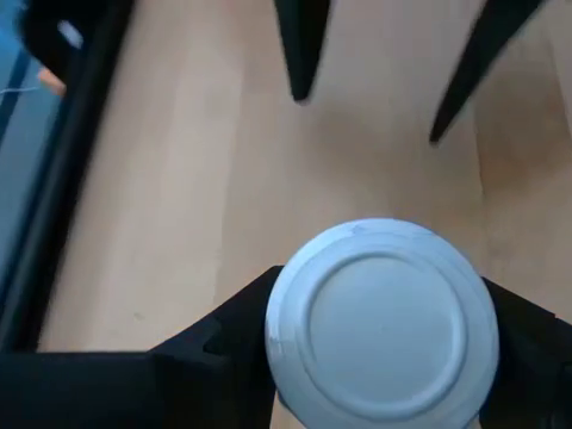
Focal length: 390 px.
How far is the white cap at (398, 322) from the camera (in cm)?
7.5
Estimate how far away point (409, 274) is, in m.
0.07
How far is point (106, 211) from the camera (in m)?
0.23
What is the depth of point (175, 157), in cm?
23.9
